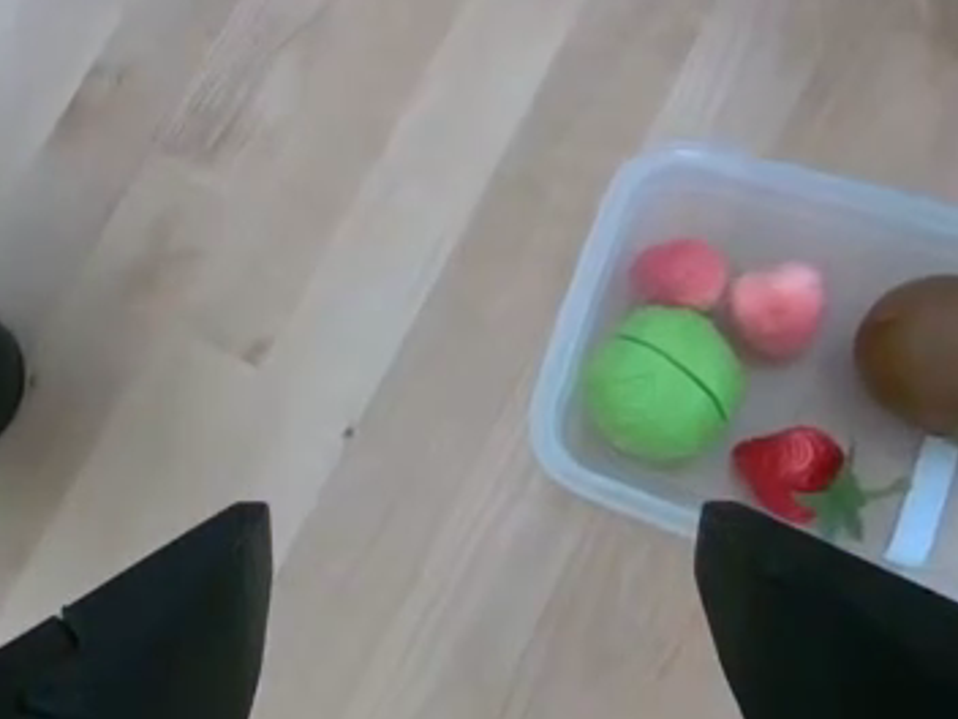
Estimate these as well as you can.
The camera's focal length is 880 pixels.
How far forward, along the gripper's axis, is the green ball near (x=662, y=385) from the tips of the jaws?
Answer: 172 mm
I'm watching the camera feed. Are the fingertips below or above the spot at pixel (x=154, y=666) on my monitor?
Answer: above
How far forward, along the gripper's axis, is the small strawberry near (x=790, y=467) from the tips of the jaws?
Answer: 163 mm
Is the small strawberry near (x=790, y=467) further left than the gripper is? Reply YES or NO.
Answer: NO
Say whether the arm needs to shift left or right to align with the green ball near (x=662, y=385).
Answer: right
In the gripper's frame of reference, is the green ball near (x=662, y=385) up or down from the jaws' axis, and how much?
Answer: 38 mm down
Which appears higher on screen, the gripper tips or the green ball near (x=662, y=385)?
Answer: the green ball near (x=662, y=385)
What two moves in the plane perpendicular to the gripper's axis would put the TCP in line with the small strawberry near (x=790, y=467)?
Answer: 112 mm right; 63 mm down
